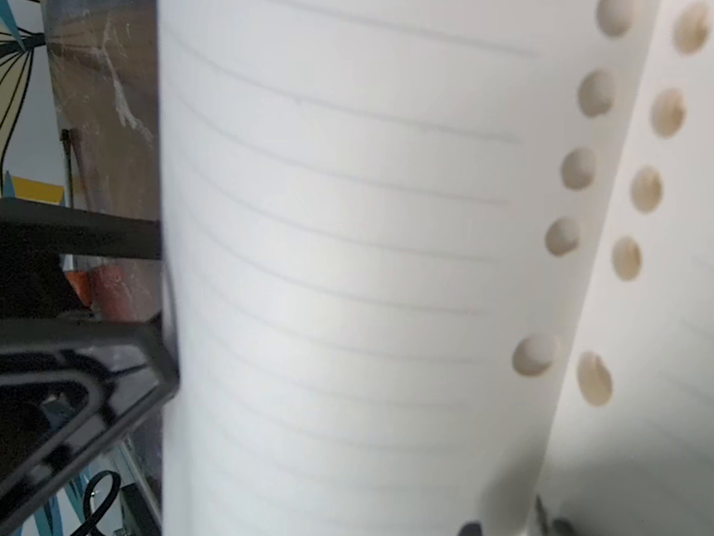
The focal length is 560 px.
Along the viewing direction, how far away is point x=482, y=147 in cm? About 7.4 cm
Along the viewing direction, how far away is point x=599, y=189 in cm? About 7.4 cm
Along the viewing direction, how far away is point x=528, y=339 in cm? About 8.7 cm
